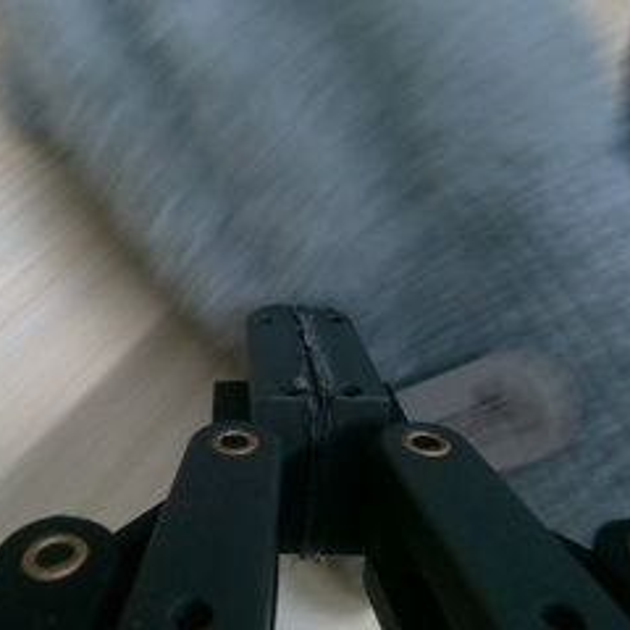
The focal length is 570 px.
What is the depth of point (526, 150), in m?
0.106
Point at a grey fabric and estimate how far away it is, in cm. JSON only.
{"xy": [421, 169], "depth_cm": 11.4}
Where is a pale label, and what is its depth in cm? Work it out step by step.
Pixel: (492, 408)
Edge pixels: (471, 360), (515, 467)
Span in pixels = √((515 - 471)² + (467 - 360)²) = 116 px
Physical span ≈ 1.9 cm
Distance = focal length · physical span / span in pixels = 570 · 1.9 / 116 = 9.3 cm
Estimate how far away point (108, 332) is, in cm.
12.7
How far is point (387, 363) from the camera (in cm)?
10.4
